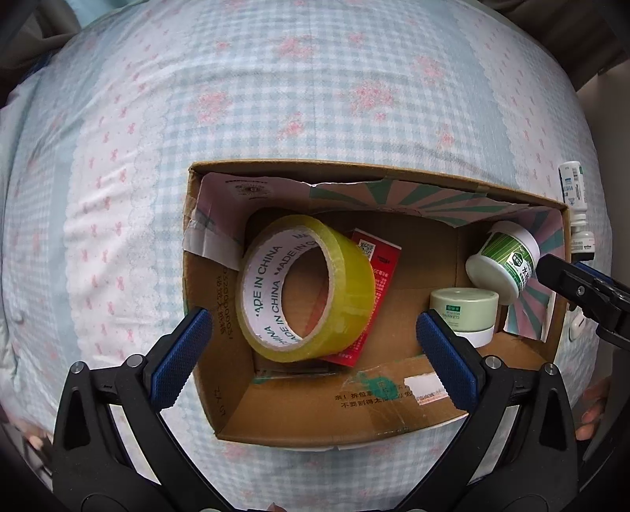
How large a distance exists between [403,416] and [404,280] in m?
0.122

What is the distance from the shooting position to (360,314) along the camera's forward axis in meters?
0.139

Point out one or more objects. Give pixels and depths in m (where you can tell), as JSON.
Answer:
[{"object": "yellow tape roll", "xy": [307, 287], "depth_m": 0.205}, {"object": "open brown cardboard box", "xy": [299, 410], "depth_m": 0.146}, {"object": "red carton", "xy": [377, 284]}]

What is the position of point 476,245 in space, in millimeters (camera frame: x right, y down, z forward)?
(170, 3, 216)

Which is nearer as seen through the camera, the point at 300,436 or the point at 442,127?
the point at 300,436

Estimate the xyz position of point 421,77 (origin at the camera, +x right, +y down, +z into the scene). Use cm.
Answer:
(12.6, -19.5, 21.8)

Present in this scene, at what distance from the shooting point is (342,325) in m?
0.130

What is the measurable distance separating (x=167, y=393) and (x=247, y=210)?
5.72 inches

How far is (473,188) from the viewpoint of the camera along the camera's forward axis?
126 mm

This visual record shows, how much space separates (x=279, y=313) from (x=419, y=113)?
0.243 metres

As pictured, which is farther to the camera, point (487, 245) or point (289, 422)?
point (487, 245)

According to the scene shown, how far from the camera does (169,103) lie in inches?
7.97

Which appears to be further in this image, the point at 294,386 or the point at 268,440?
the point at 294,386

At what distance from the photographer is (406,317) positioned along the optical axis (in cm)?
21.3

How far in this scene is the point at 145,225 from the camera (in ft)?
0.655

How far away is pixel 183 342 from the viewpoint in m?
0.080

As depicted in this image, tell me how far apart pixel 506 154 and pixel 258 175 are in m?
0.303

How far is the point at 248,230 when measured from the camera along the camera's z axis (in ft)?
0.647
